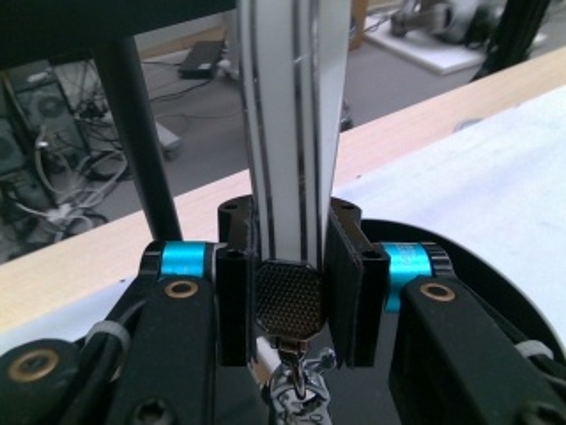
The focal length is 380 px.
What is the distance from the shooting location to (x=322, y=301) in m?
0.087

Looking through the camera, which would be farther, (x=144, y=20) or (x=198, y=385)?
(x=144, y=20)

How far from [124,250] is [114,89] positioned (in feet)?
0.689

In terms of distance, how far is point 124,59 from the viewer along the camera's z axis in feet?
0.324

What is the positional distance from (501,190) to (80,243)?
0.332 metres

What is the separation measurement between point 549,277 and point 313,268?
0.224 m

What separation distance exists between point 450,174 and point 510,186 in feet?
0.141

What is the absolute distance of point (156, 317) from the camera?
6.0cm

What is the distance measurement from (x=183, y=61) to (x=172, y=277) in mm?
2354

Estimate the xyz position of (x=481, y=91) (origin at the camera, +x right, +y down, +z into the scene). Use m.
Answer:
(0.233, -0.143, 0.472)

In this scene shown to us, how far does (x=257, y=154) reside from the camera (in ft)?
0.279

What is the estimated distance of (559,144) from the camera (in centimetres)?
35.1

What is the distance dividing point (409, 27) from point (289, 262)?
98.05 inches

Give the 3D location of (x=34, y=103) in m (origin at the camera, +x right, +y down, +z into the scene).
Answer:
(-0.852, -0.374, 1.232)

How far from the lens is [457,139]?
36.0cm

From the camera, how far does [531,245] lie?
26.7cm

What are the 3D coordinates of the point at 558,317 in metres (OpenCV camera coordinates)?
(0.153, 0.059, 0.228)

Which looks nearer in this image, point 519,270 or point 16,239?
point 519,270

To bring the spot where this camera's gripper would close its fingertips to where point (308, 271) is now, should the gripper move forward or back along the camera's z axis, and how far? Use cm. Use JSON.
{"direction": "back", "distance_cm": 2.5}

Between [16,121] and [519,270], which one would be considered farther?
[16,121]

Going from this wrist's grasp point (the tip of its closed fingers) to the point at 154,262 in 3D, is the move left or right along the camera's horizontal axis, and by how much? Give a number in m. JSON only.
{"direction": "left", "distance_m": 0.027}

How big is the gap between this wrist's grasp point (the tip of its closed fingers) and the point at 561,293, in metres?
0.210

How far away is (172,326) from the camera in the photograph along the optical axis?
59 millimetres

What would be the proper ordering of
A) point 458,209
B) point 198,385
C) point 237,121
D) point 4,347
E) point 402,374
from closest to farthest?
point 198,385, point 402,374, point 4,347, point 458,209, point 237,121

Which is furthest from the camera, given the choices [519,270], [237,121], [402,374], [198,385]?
[237,121]

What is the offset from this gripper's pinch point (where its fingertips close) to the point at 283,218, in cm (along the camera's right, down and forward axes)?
(0.0, -0.5, -2.5)

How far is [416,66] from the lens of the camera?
204.0 centimetres
